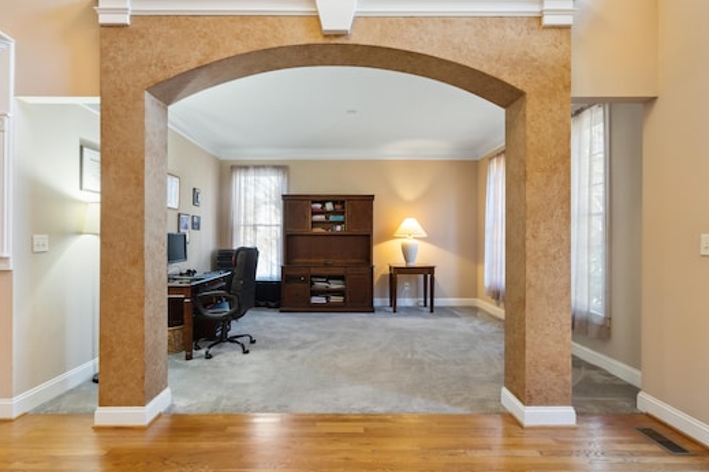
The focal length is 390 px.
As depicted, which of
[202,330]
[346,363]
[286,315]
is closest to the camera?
[346,363]

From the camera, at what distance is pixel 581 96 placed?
101 inches

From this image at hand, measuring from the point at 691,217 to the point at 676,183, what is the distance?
0.76ft

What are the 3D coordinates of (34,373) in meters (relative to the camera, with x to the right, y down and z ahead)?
(-2.20, 0.95, 2.62)

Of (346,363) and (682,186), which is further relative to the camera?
(346,363)

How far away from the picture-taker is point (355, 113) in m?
4.96

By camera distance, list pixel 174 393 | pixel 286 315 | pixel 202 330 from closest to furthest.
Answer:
pixel 174 393
pixel 202 330
pixel 286 315

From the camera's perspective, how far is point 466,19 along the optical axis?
8.16 ft

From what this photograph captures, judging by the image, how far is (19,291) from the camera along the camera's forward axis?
2506mm

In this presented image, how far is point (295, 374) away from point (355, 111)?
316 centimetres

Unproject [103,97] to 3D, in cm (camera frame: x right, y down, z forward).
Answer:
(-156, -86, 238)

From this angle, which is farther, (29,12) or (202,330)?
(202,330)

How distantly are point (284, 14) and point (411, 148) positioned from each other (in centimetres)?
439

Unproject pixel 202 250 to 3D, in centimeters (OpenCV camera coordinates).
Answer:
(-237, 22, 604)

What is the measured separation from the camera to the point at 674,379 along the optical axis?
2.45 metres

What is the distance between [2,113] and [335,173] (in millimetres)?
4867

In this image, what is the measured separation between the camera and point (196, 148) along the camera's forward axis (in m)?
5.78

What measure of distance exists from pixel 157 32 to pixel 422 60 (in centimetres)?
167

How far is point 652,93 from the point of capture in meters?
2.59

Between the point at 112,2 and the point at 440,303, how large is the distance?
608cm

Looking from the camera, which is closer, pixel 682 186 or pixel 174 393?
pixel 682 186

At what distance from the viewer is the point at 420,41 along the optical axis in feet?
8.13

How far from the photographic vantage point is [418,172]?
6979 millimetres
